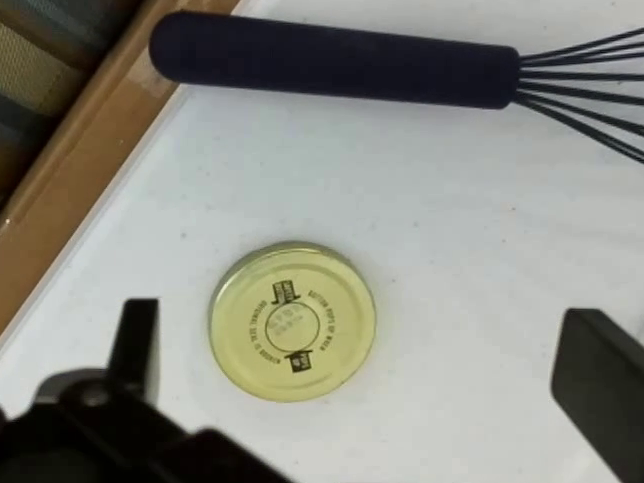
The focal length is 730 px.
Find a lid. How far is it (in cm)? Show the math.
Location: (292, 305)
Endpoints: (216, 359), (365, 285)
Span in the image = √((365 - 216)² + (359 - 285)²) = 166 px
Real span ≈ 6.5 cm
Distance from the camera = focal length · real span / span in the image = 730 · 6.5 / 166 = 28.6 cm
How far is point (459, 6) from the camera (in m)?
0.259
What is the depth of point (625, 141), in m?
0.279
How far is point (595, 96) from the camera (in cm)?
26.1
